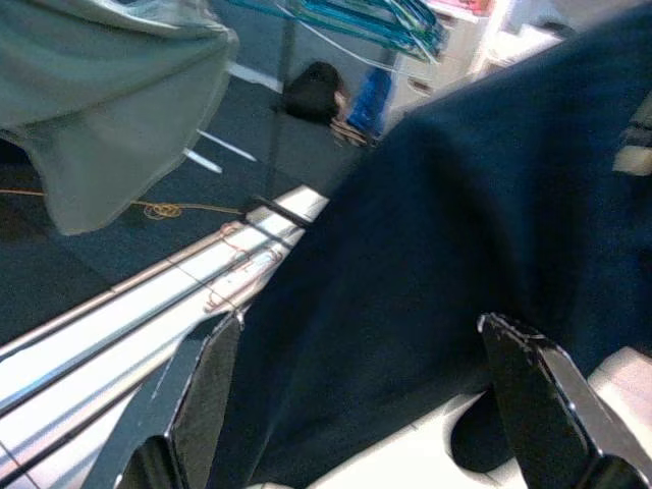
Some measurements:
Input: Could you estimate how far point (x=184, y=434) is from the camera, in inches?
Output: 2.8 in.
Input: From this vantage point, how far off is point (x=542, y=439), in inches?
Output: 3.1 in.
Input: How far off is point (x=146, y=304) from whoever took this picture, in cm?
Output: 102.1 cm.
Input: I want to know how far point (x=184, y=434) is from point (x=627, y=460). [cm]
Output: 7.1 cm.
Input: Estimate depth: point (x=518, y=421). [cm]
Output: 8.7 cm.
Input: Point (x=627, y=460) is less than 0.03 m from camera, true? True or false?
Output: False.
